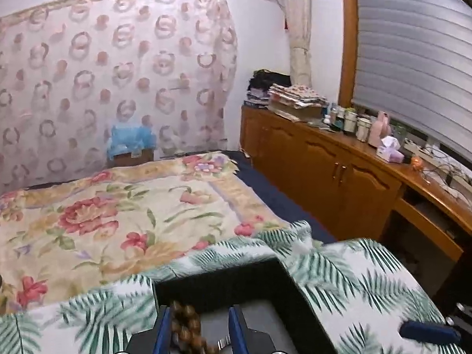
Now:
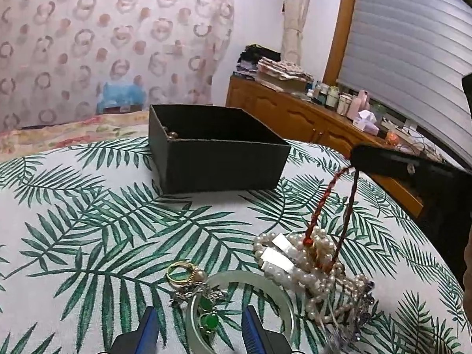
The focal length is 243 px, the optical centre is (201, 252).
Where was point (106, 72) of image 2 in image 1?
[112, 114]
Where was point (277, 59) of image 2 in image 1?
[288, 83]
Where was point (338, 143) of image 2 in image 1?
[364, 177]
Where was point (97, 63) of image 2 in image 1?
[101, 105]
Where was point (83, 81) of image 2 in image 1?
[89, 126]
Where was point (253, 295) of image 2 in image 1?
out of view
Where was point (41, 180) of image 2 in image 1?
out of view
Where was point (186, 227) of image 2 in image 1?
out of view
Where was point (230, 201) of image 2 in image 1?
out of view
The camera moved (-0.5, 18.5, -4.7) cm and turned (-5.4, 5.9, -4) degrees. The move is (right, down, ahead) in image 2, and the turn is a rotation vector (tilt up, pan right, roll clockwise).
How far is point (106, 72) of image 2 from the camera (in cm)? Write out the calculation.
Same point in image 1: (112, 114)
Lens distortion: too large to triangulate
Depth by eye ≈ 142.7 cm
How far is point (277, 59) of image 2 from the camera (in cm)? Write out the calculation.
Same point in image 1: (288, 83)
Lens distortion: too large to triangulate
Depth by eye ≈ 151.6 cm
